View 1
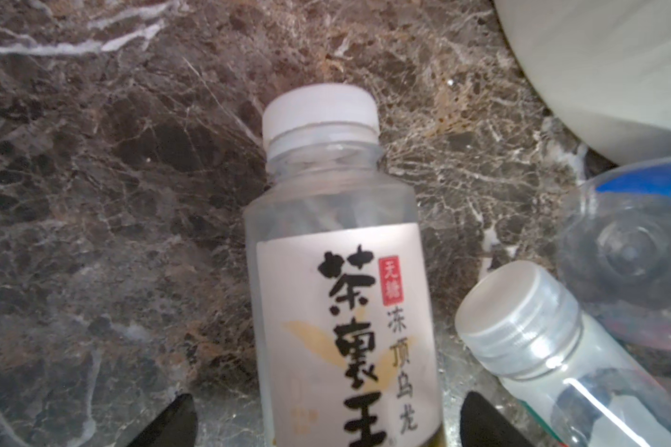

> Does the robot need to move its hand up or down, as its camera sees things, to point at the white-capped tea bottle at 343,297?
up
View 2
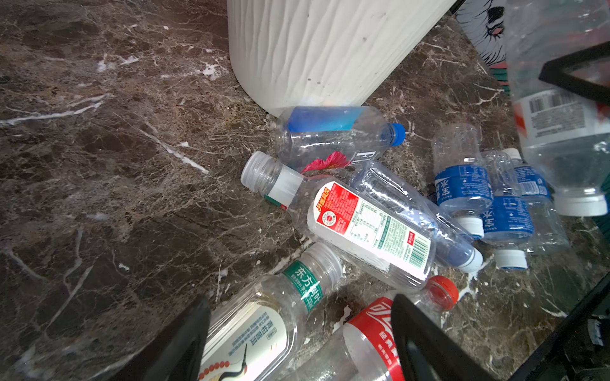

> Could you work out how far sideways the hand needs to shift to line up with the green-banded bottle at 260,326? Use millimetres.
left by 26
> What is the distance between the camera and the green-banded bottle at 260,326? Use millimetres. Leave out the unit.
153
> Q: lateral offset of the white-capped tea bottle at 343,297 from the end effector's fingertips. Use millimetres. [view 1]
right by 5
